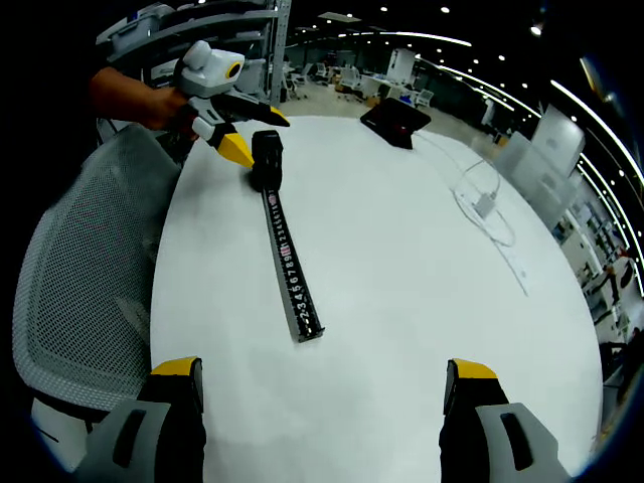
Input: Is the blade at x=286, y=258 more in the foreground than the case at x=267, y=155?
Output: yes
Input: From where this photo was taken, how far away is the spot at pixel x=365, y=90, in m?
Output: 2.974 m
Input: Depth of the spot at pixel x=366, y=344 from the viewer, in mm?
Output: 198 mm
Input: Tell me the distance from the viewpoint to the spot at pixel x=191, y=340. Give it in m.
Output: 0.171 m
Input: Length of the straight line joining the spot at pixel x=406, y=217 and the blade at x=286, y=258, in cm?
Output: 20.3 cm
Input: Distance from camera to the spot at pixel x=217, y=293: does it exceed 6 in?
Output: yes
